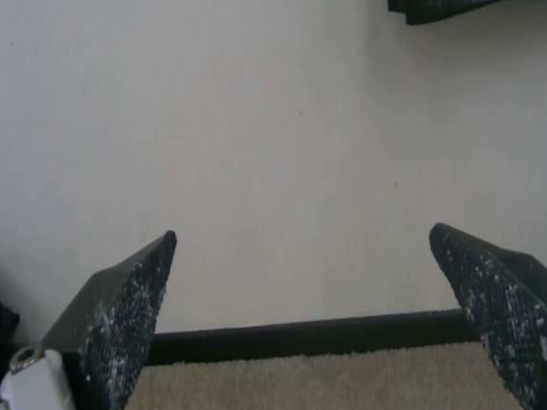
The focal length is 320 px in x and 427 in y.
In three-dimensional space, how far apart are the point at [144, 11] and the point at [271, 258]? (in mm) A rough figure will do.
About 310 millimetres.
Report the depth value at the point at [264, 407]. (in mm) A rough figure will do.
I'd estimate 490 millimetres.
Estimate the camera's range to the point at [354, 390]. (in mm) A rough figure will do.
496 millimetres from the camera.
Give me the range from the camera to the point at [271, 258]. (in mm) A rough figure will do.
Looks like 504 millimetres.
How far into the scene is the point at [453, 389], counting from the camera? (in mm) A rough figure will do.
It's 479 millimetres away.
